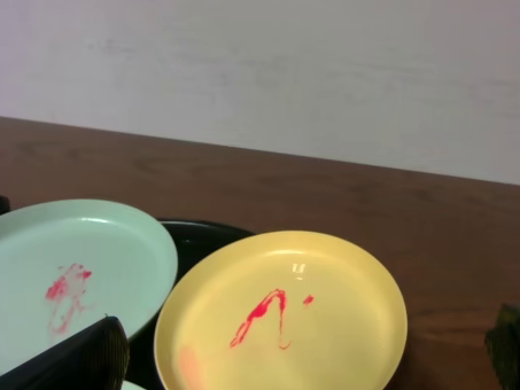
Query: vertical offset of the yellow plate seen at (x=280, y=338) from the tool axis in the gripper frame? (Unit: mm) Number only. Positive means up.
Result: -139
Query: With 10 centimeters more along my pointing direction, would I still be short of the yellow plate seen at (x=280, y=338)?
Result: yes
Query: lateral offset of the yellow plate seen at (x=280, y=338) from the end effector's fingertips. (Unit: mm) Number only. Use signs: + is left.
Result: 15
